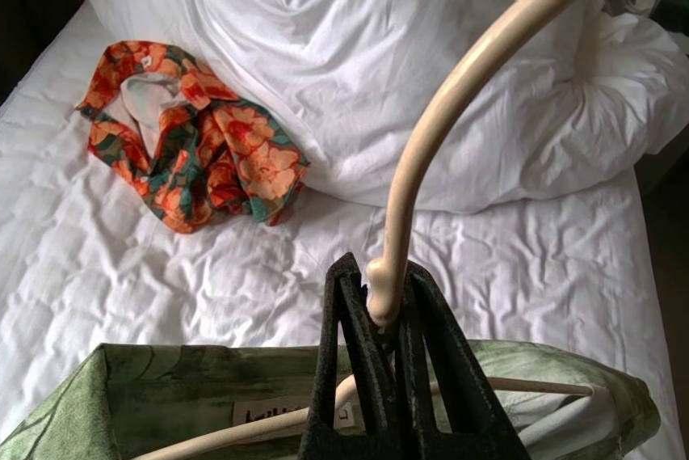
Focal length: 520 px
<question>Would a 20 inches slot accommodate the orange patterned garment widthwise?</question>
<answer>Yes</answer>
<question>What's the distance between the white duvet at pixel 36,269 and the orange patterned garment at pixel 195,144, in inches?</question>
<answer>11.6</answer>
